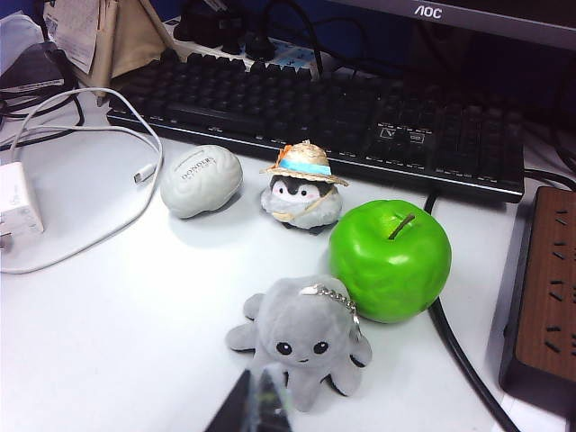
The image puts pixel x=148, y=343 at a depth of 27.1 centimetres.
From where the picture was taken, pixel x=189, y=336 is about 27.5 centimetres away.
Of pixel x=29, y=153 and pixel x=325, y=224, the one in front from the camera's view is pixel x=325, y=224.
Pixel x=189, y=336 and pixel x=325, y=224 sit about 13.6 centimetres from each other.
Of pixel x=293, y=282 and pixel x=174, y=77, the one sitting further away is pixel x=174, y=77.
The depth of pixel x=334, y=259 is 26.9 centimetres.
